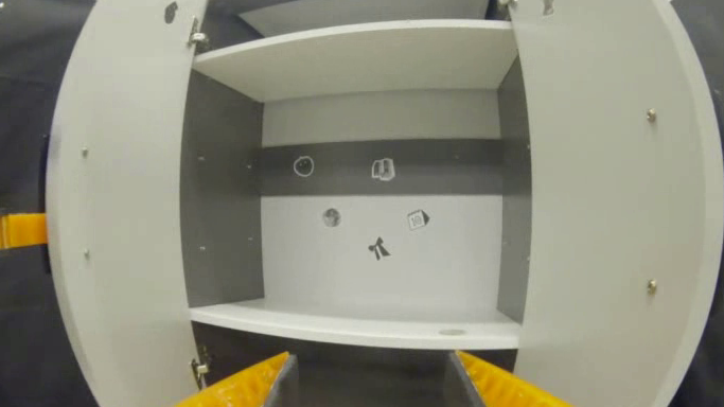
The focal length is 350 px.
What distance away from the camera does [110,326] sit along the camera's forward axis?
0.638ft

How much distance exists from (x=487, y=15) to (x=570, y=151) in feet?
0.952

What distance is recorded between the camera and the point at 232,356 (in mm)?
327

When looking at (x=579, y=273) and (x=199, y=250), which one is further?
(x=199, y=250)

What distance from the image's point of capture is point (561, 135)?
0.500 feet

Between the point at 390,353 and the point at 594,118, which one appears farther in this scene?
the point at 390,353

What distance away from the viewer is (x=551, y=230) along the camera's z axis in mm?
171

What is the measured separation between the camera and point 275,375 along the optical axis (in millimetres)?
118

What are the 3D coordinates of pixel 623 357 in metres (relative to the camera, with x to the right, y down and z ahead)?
(0.089, 0.057, 0.078)

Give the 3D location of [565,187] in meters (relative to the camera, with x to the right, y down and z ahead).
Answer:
(0.104, -0.011, 0.151)

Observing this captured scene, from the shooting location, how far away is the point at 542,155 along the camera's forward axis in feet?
0.608

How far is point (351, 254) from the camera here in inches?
16.18

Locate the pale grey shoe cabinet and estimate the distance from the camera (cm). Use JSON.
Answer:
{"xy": [356, 53], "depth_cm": 28.8}

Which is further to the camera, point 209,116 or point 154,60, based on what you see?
point 209,116

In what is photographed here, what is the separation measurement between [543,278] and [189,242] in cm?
30.8

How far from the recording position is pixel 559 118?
0.154 metres

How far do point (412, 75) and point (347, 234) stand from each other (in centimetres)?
22.5
